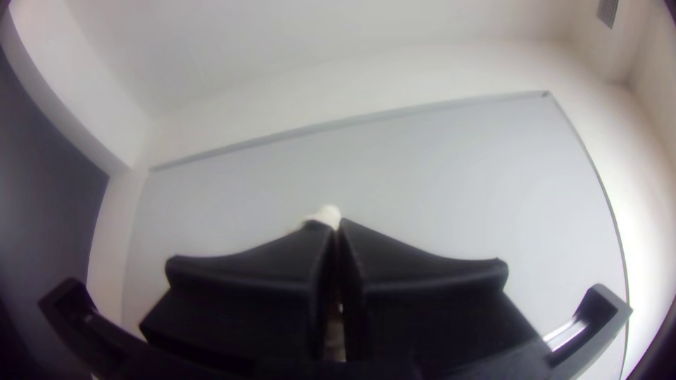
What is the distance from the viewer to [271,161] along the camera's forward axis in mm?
757

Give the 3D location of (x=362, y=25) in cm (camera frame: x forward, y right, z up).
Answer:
(84.0, 9.3, 53.3)

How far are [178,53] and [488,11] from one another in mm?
1376

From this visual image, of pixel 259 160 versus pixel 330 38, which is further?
pixel 330 38

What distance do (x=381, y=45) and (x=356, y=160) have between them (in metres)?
0.54

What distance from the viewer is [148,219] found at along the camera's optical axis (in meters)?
0.74

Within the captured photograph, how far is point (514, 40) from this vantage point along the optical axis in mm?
870

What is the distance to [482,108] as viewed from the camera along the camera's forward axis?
0.72 meters

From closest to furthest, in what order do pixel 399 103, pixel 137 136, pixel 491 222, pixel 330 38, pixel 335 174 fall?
pixel 491 222
pixel 335 174
pixel 399 103
pixel 330 38
pixel 137 136

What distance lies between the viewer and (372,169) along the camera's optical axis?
2.209 ft

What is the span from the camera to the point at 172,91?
3.119 ft

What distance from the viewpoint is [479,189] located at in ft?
1.89

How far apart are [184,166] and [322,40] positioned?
2.485ft

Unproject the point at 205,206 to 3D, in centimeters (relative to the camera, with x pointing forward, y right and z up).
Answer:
(71.4, -44.6, -15.1)

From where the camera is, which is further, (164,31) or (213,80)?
(213,80)

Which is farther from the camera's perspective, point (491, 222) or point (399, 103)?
point (399, 103)

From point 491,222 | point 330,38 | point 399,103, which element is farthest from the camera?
point 330,38

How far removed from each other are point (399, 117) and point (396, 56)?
1.106 ft

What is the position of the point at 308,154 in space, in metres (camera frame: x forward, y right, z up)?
(0.744, -0.092, 0.022)

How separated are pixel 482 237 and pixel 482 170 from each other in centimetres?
19.6

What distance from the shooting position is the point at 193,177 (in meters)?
0.79

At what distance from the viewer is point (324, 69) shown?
950mm

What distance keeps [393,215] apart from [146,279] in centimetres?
88.6
